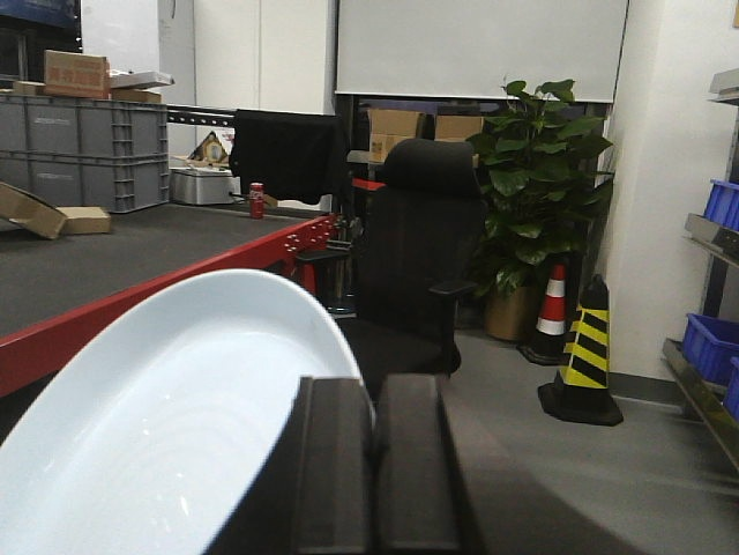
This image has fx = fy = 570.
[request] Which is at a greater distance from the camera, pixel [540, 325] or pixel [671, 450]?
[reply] pixel [540, 325]
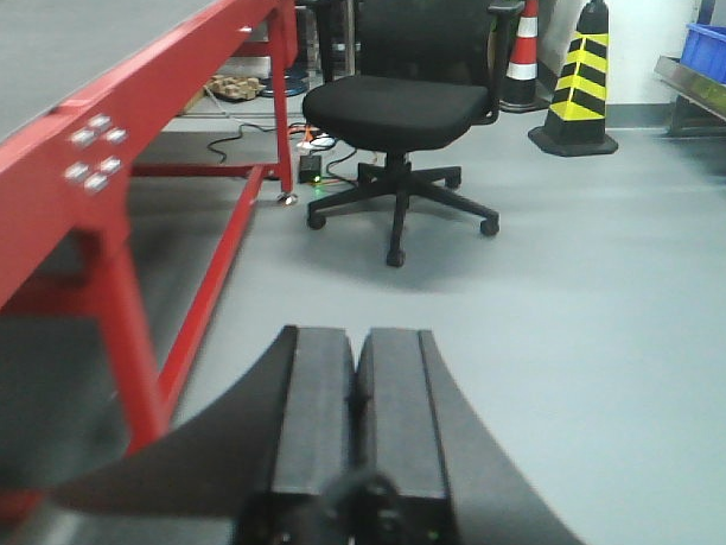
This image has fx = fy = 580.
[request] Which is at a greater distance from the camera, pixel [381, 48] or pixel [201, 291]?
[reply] pixel [381, 48]
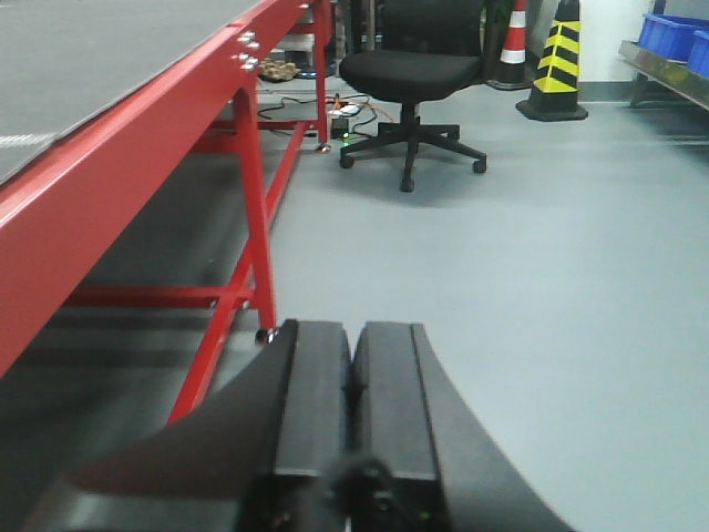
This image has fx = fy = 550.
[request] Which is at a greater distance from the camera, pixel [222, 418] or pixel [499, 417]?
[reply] pixel [499, 417]
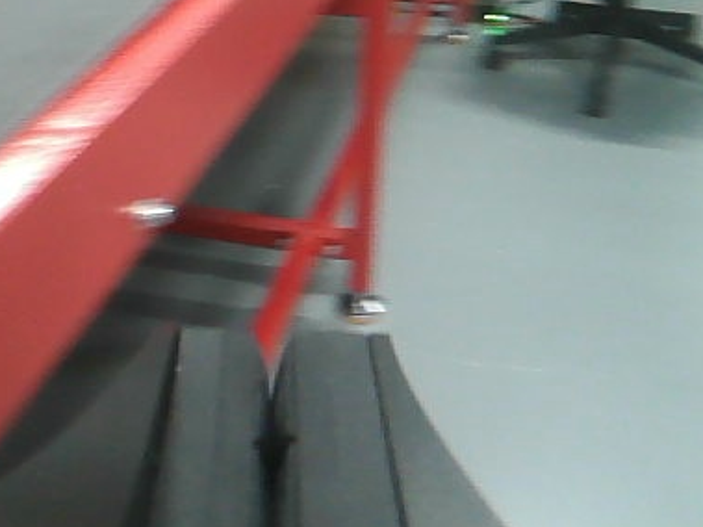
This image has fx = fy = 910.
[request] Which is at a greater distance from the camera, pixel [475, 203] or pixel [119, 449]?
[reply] pixel [475, 203]
